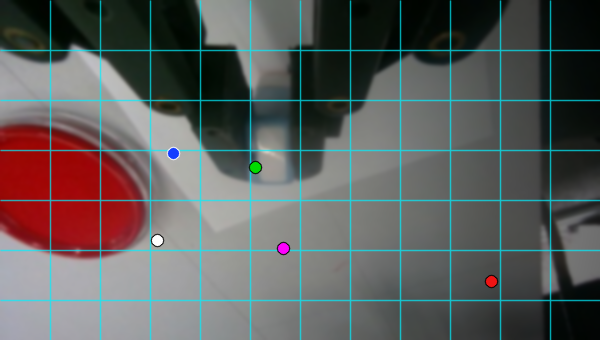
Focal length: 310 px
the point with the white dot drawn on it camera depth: 17.7 cm.
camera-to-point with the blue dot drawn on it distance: 14.7 cm.
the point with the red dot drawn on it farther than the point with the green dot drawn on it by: 10.8 cm.
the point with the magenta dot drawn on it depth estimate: 18.3 cm.
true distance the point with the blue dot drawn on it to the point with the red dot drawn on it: 21.2 cm.
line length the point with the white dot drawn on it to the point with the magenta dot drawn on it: 7.3 cm.
